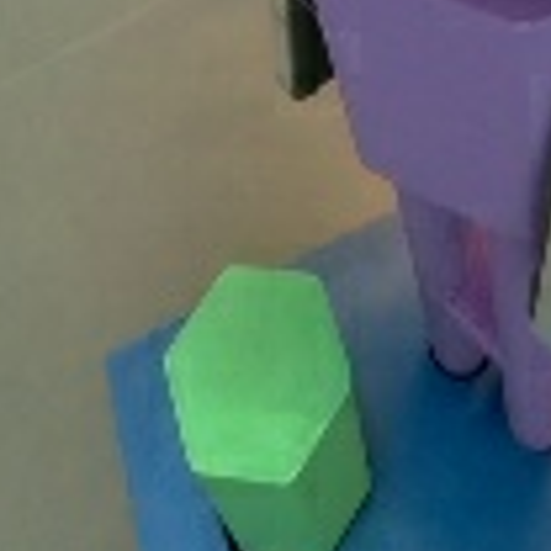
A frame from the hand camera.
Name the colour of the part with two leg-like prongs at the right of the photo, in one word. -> Purple
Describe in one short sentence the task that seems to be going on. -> A shaped block seems to be being placed on or removed from a blue board.
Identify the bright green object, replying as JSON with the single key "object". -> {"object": "hexagonal block"}
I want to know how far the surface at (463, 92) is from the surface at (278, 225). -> 19.0 centimeters
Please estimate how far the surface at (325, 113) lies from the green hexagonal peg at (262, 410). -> 16.9 centimeters
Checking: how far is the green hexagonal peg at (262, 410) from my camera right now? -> 17.6 centimeters
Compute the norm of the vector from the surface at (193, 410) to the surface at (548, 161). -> 8.6 centimeters
